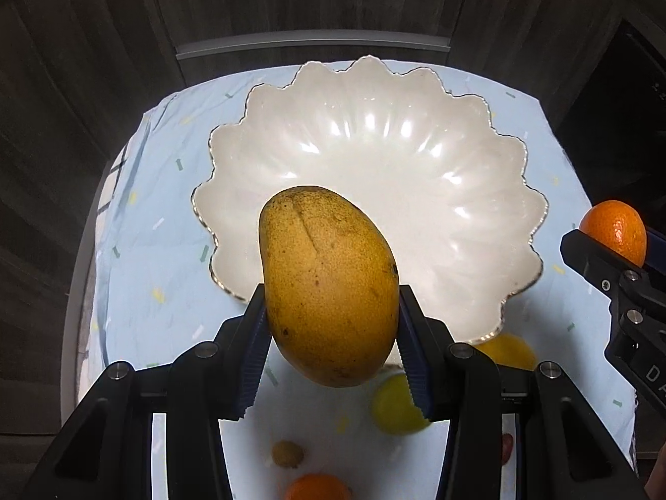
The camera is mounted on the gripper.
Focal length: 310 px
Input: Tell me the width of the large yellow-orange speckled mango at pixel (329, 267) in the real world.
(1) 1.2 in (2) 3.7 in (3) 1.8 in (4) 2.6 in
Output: 3
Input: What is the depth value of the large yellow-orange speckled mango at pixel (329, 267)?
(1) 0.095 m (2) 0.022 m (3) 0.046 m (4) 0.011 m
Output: 1
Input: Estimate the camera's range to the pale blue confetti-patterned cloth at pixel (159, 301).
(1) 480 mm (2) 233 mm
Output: 2
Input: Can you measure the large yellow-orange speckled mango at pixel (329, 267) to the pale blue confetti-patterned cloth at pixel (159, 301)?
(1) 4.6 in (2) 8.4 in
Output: 2
